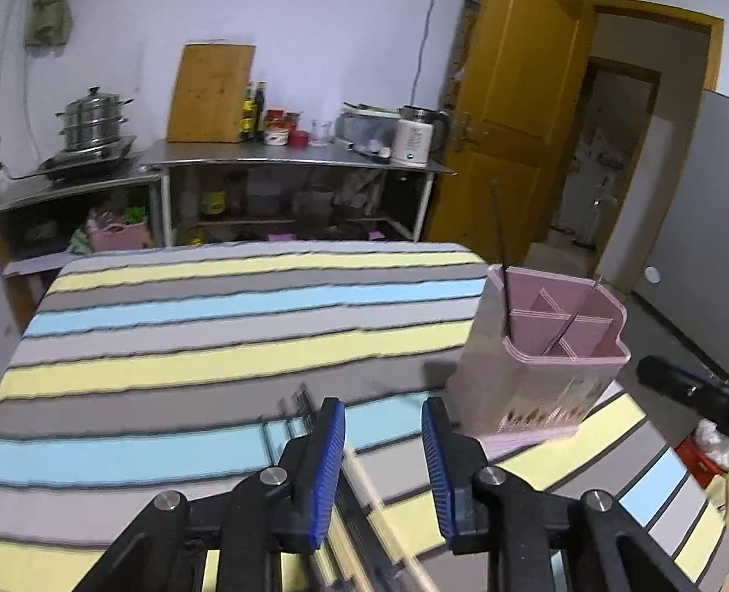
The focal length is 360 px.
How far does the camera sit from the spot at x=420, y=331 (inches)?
Approximately 17.3 in.
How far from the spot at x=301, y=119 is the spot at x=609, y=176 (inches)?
They're about 138.6 in apart.
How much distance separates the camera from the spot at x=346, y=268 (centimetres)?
Around 54.8 cm.
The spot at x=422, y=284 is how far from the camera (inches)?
I'd estimate 21.5 in.
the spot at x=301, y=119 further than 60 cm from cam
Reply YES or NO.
YES
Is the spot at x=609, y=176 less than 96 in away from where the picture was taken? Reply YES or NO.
NO
